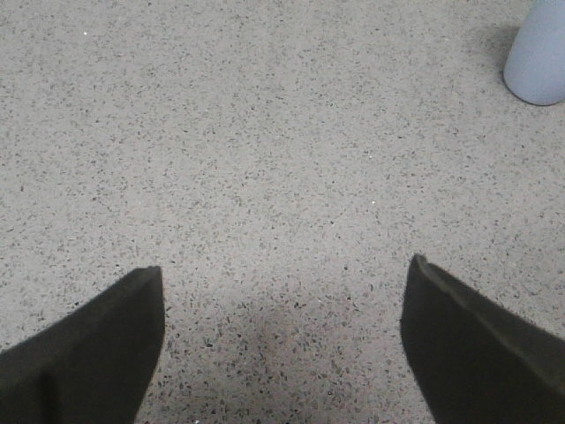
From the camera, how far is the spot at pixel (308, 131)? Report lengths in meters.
0.334 m

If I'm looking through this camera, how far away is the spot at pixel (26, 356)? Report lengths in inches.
2.7 in

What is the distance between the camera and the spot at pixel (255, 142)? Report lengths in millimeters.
325 mm

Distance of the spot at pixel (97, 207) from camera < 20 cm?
No

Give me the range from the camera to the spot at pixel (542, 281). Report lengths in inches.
11.4 in

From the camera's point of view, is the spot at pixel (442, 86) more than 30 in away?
No

